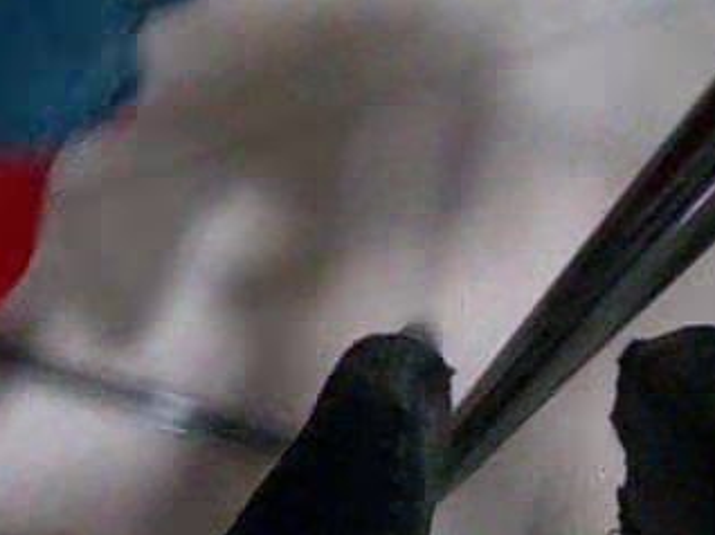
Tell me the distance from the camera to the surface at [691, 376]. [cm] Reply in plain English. Seen from the camera, the surface at [691, 376] lies at a depth of 8.1 centimeters.
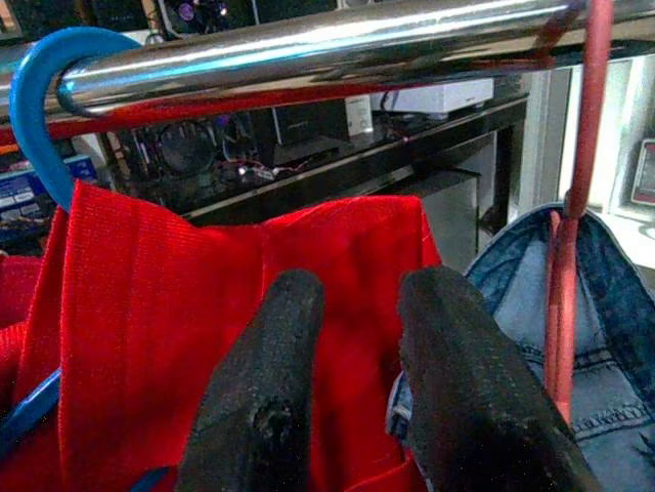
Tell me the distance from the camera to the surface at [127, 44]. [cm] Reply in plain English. Seen from the camera, the surface at [127, 44] lies at a depth of 12.2 centimeters.
